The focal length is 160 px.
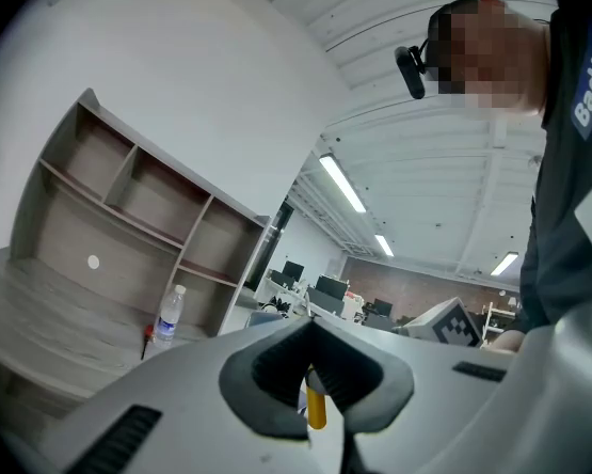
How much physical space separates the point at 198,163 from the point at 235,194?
197 mm

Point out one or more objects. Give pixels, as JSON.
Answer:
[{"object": "yellow handle", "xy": [316, 409]}]

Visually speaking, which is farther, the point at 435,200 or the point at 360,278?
the point at 360,278

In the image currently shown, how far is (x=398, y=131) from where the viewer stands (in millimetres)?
1373

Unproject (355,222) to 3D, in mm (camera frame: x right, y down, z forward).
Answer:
(1435, -356, 3709)

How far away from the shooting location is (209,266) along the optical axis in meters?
0.649

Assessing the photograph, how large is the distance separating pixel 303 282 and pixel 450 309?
10.350ft

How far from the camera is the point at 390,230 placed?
3328mm

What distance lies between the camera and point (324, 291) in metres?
2.634

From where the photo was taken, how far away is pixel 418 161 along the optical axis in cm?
154.9

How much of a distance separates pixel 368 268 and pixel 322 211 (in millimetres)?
2612

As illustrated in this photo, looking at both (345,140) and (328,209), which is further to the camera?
(328,209)

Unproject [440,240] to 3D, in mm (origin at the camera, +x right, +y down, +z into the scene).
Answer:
(2999, 59, 2629)

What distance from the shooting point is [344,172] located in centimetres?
184.4

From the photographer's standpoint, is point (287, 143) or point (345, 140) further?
point (345, 140)

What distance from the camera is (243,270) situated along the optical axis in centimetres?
62.8

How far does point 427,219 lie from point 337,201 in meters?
1.770

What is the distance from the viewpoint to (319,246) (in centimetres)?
477.6
